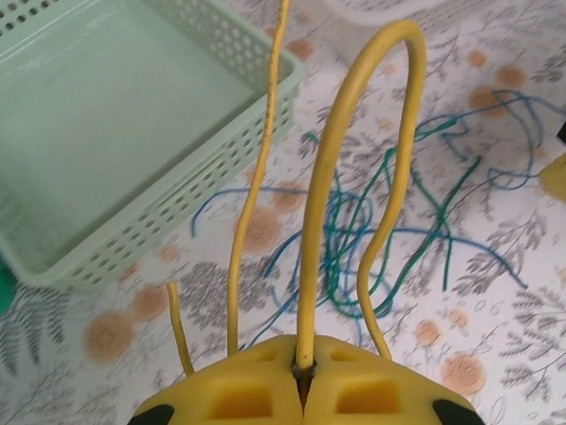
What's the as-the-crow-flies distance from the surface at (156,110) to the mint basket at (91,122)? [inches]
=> 2.6 inches
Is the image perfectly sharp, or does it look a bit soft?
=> It looks a bit soft and grainy.
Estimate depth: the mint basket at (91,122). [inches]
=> 16.4 inches
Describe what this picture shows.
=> A yellow gripper is by a looped yellow cable above a floral-patterned surface, with tangled blue and green strands and a pale green basket nearby.
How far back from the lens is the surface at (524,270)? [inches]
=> 12.9 inches
